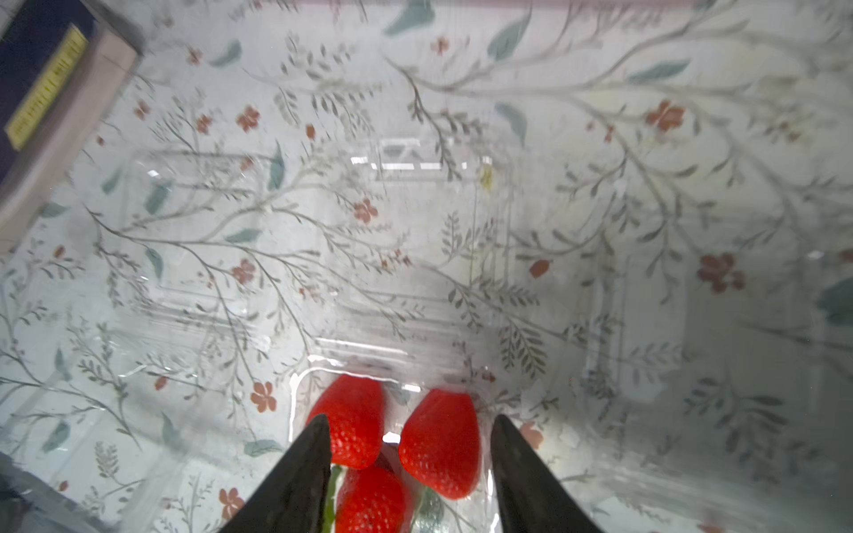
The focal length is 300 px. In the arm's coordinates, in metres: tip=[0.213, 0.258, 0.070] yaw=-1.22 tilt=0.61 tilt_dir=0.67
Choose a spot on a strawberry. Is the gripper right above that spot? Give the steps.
Strawberry: pixel (440, 437)
Spot straight below the gripper: (442, 376)
Gap right in the image ≈ 0.003 m
Gap up in the image ≈ -0.016 m
Image right, in the arm's axes = (cos(yaw), sin(yaw)) = (cos(-1.22), sin(-1.22)) = (0.344, -0.939)
Image up, in the arm's axes = (-sin(yaw), cos(yaw)) = (0.939, 0.344)
Move = gap right · image right + gap up · image up = 0.003 · (0.344, -0.939) + (-0.016) · (0.939, 0.344) = (-0.014, -0.008) m
Target = tip + move = (0.213, 0.258) + (-0.014, -0.008) = (0.199, 0.250) m
Distance to move = √((-0.014)² + (-0.008)²) = 0.016 m
Lined up (within 0.02 m)? 0.016 < 0.02, so yes
